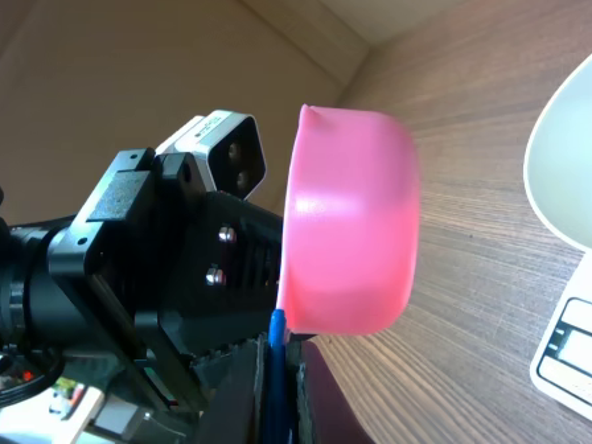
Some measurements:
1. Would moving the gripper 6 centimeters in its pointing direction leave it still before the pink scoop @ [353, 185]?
No
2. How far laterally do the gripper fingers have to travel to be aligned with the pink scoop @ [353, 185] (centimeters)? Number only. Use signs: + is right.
2.0
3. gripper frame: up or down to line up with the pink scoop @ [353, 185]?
up
